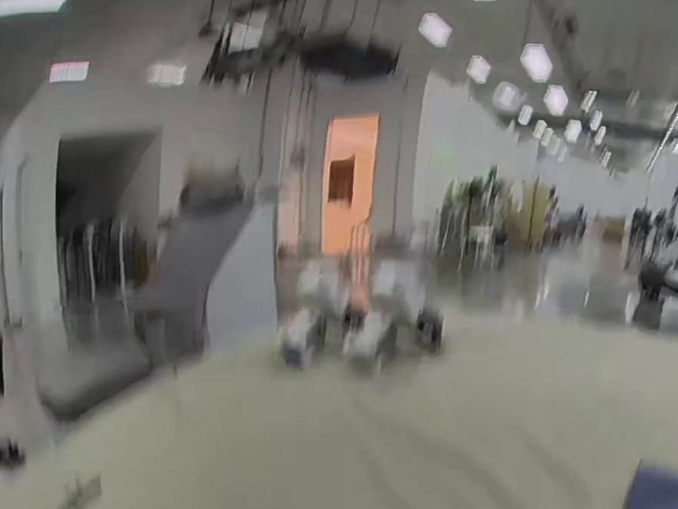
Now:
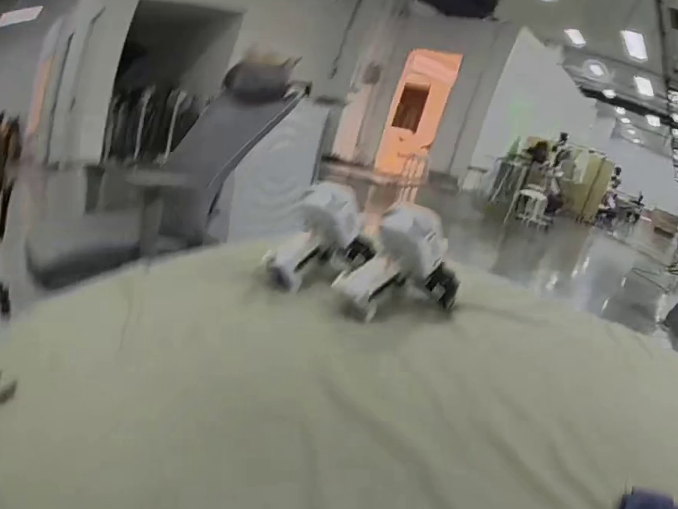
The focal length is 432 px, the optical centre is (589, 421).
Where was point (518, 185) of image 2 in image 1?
[462, 230]
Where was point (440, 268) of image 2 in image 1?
[425, 311]
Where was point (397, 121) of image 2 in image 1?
[332, 198]
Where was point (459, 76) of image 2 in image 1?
[379, 137]
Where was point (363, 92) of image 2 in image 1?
[293, 176]
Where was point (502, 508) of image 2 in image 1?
[522, 463]
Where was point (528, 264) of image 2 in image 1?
[493, 300]
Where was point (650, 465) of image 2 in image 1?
[630, 416]
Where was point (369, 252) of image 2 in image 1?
[361, 315]
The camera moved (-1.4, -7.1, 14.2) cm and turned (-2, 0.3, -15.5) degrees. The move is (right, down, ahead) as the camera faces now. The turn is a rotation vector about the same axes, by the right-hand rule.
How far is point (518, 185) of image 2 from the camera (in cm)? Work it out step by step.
Match in image 1: (462, 230)
Lens distortion: too large to triangulate
Estimated depth ≈ 545.5 cm
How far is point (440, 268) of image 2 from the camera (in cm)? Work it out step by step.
Match in image 1: (425, 311)
Lens distortion: too large to triangulate
Estimated depth ≈ 71.2 cm
